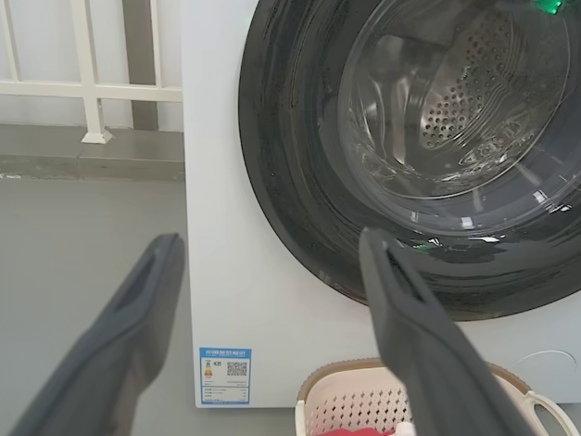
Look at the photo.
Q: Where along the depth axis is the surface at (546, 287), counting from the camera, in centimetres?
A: 50.4 centimetres
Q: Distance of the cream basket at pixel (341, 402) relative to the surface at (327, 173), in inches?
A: 11.5 inches
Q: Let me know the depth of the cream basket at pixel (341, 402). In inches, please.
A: 22.8 inches
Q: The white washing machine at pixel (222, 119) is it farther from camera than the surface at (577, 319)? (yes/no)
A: no
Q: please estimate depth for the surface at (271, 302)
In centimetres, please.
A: 53.9 centimetres
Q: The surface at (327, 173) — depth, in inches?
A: 17.8 inches
